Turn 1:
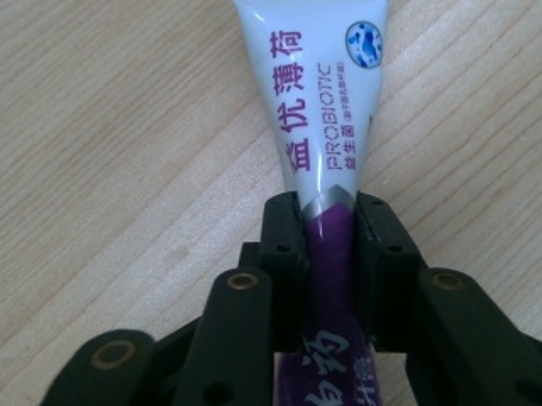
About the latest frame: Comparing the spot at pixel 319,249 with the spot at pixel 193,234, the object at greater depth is the spot at pixel 193,234.
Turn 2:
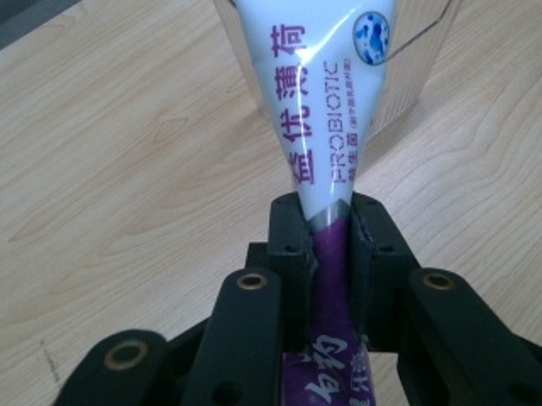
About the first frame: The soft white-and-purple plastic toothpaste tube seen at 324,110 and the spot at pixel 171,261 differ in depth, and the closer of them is the soft white-and-purple plastic toothpaste tube seen at 324,110.
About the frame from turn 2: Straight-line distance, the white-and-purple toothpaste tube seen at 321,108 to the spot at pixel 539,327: 20.8 cm.
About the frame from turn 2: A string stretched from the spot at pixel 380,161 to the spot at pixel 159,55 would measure 21.1 cm.
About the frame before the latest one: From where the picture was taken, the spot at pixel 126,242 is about 12.6 cm away.
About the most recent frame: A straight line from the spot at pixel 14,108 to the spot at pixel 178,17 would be 16.3 cm long.
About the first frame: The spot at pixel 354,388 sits 7.6 cm from the camera.
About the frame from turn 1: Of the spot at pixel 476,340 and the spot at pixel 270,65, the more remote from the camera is the spot at pixel 270,65.
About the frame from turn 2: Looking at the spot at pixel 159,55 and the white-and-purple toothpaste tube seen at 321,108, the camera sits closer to the white-and-purple toothpaste tube seen at 321,108.
